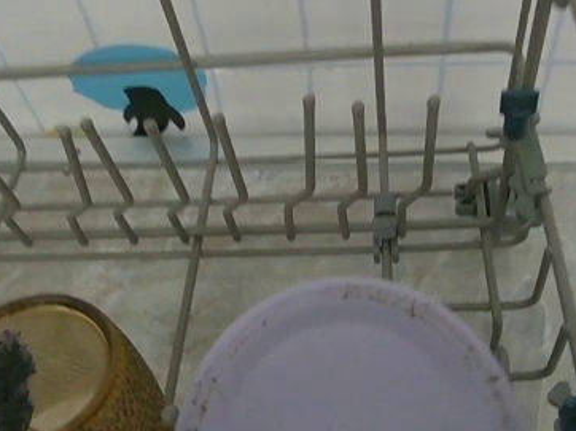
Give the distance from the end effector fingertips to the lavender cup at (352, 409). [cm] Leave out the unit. 1.5
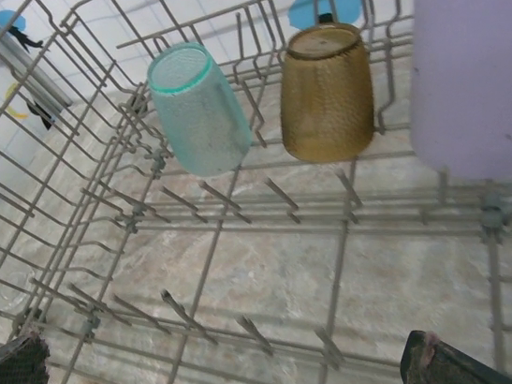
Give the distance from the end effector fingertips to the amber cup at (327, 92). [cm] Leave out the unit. 20.4
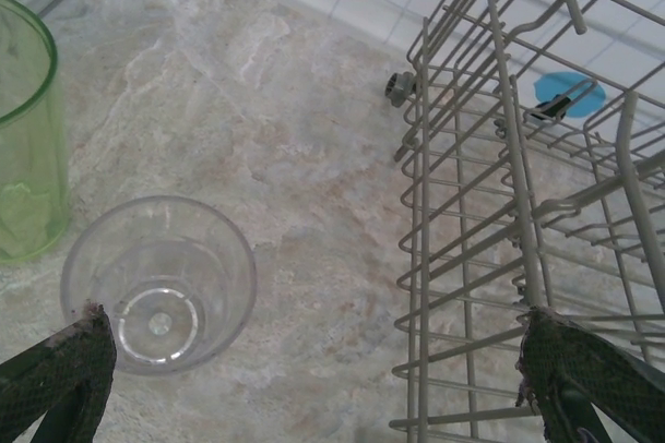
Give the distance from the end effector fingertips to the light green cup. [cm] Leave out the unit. 13.9
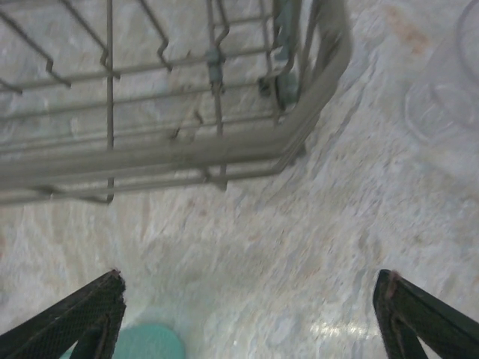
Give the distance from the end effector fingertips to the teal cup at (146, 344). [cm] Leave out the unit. 17.8
